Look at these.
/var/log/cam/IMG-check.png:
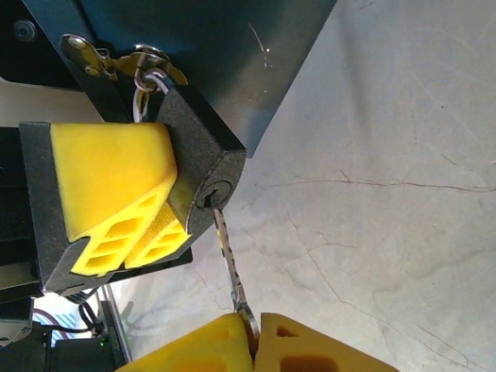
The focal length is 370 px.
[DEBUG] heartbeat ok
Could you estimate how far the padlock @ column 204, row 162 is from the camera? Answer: 3.7 inches.
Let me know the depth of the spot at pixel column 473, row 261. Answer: Its depth is about 4.4 inches.
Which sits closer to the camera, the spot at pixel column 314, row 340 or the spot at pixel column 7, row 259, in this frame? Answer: That's the spot at pixel column 314, row 340.
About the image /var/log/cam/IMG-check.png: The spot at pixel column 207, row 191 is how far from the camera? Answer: Roughly 3.9 inches.
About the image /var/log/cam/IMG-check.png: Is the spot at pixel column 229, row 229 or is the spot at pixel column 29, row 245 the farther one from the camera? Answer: The spot at pixel column 229, row 229 is deeper.
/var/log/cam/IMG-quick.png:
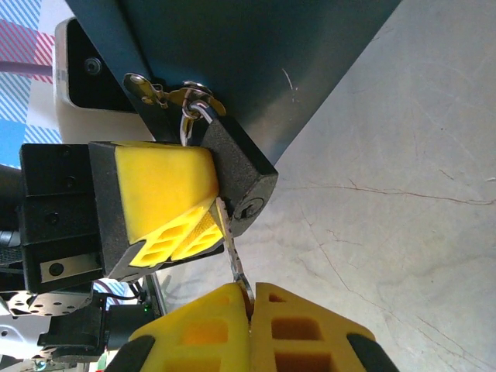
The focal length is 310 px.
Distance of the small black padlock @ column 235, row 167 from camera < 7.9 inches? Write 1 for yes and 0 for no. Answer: 1
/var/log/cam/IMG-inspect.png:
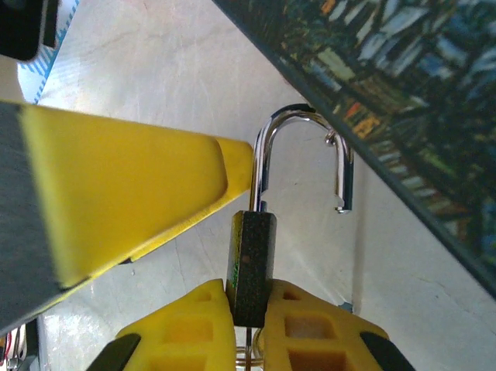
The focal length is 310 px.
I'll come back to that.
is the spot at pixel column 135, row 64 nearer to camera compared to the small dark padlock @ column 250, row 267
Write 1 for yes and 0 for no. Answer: 0
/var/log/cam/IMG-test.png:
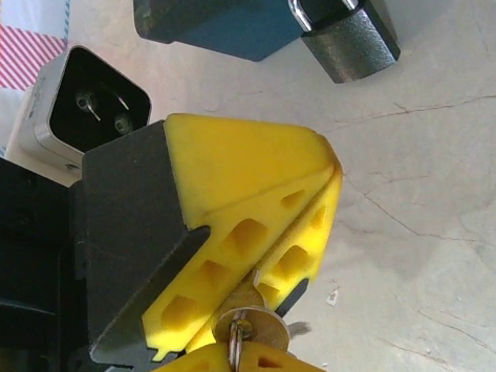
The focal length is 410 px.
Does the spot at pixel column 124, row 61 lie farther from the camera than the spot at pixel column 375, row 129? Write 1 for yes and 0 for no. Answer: 1
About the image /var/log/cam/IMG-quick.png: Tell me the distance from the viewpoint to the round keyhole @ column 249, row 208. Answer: 3.9 inches.
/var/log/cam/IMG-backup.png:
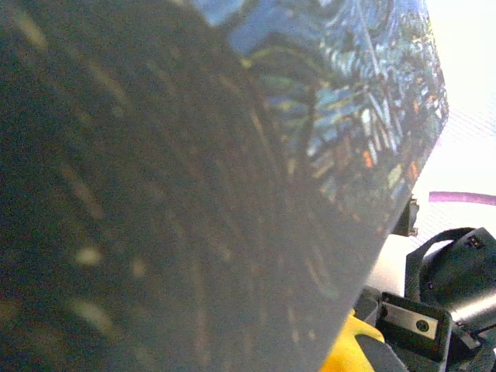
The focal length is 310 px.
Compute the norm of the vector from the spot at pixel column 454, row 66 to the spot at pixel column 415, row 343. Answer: About 25.8 inches.
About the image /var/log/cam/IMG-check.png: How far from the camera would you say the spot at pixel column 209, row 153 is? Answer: Somewhere near 3.6 inches.
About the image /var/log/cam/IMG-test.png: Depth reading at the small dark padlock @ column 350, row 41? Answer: The small dark padlock @ column 350, row 41 sits about 6.8 inches away.
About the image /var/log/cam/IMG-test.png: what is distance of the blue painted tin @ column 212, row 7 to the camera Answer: Close to 7.3 inches.
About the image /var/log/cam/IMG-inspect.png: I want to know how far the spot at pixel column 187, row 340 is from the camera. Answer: Roughly 2.8 inches.
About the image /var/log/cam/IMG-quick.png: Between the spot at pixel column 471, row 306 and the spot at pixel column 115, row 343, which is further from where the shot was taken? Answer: The spot at pixel column 115, row 343 is further.
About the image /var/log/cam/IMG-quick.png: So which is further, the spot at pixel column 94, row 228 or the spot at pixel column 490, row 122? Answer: The spot at pixel column 94, row 228 is further.
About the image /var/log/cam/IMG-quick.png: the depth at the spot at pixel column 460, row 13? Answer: 4.8 inches, roughly.
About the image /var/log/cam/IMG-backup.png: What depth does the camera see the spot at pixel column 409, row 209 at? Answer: About 6.5 inches from the camera.
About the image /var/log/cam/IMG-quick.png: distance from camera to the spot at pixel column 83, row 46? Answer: I'd estimate 5.7 inches.
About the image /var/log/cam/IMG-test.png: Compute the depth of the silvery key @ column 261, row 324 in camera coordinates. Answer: Looks like 3.7 inches.
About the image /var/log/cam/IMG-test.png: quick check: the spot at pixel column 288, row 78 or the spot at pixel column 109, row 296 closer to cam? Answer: That's the spot at pixel column 109, row 296.
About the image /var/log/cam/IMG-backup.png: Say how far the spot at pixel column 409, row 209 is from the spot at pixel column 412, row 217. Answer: They're about 0.2 inches apart.
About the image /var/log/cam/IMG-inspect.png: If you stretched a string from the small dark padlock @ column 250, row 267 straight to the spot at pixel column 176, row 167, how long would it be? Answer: ~1.2 inches
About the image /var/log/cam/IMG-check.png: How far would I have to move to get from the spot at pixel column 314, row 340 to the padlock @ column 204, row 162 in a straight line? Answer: The distance is about 1.9 inches.
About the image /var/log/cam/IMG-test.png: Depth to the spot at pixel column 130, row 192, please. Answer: 3.9 inches or so.
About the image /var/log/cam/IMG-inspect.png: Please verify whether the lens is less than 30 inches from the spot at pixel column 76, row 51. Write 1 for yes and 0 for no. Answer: 1
